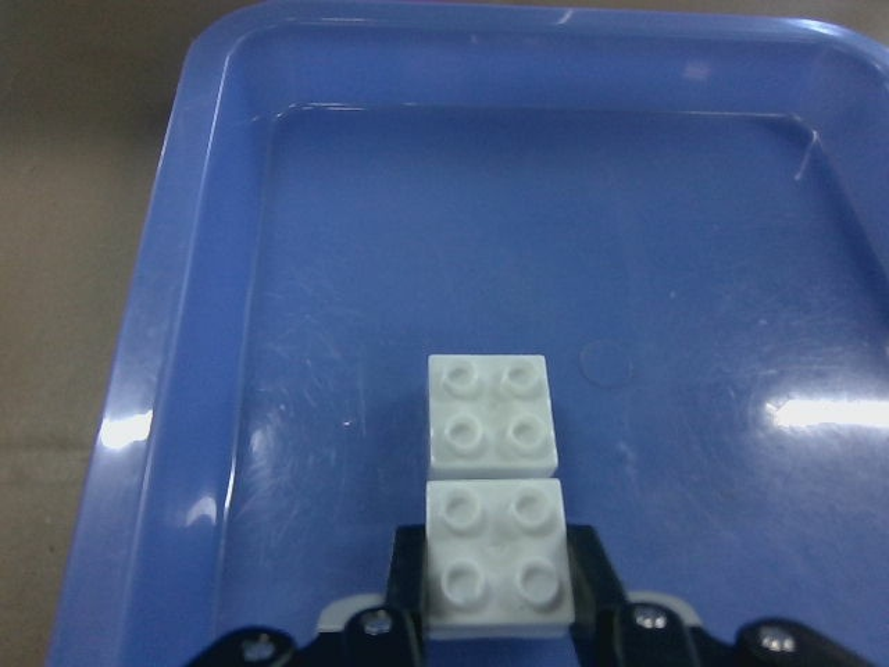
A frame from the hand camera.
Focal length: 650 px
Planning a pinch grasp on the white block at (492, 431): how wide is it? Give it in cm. 3 cm
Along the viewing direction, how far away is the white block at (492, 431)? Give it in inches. 6 in
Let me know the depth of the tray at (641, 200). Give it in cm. 23 cm
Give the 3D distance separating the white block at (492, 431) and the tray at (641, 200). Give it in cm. 12 cm
